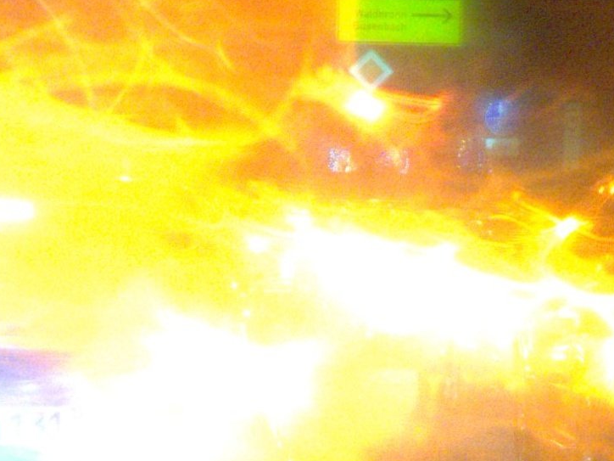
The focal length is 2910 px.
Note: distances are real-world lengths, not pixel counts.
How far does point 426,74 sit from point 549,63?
443 cm

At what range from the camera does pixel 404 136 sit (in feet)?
172

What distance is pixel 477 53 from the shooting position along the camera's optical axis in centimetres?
5247

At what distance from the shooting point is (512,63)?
48549 mm

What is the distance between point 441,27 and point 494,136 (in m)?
4.43

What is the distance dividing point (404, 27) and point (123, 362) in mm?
44858

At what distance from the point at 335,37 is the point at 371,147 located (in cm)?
207

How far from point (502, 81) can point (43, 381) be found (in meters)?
41.1

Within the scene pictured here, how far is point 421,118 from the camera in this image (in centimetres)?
5250

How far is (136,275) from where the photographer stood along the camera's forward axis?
308 inches

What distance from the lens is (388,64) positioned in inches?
2062

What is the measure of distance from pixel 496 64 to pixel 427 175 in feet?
7.70

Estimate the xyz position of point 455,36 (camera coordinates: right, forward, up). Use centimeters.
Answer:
(268, 5244, 348)

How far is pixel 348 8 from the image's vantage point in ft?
172

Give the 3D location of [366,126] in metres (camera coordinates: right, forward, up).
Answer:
(1.08, 52.49, 1.85)

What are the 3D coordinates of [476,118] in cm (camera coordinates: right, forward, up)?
(304, 5247, 200)

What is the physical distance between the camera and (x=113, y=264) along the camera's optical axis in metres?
7.76

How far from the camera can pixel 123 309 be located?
7690mm
